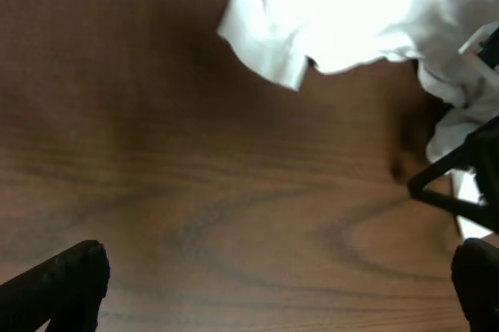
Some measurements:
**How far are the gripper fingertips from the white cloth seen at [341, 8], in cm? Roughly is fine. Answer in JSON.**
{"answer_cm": 27}

